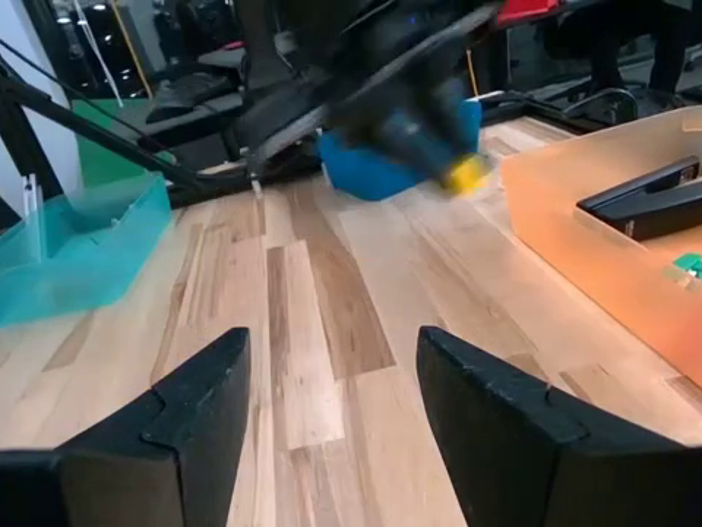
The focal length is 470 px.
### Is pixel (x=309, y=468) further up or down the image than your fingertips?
In the image, pixel (x=309, y=468) appears further down.

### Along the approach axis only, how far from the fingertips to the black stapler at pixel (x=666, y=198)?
Roughly 26.5 centimeters.

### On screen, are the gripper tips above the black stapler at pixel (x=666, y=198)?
No.

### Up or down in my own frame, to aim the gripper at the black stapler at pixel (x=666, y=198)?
You'd move down.

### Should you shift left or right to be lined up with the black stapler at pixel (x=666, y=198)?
It's right for the black stapler at pixel (x=666, y=198).

